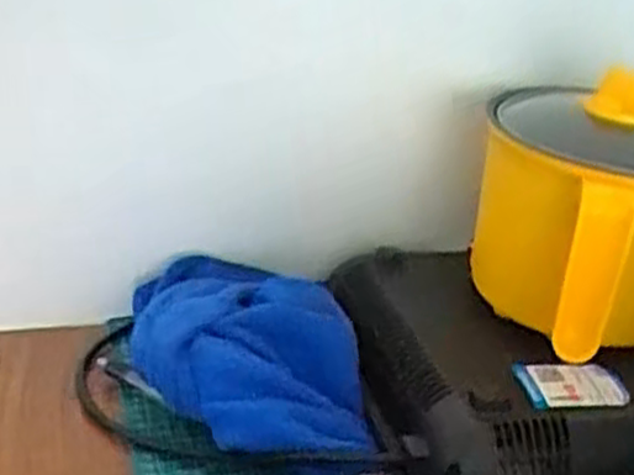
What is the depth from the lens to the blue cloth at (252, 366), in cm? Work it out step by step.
Edge pixels: (129, 353), (358, 353)
Actual size parallel to the image plane: about 14.5 cm
Size in pixels = 358 - 129 = 229 px
Focal length: about 910 px
Distance from the camera = focal length * actual size / size in pixels = 910 * 14.5 / 229 = 57.6 cm
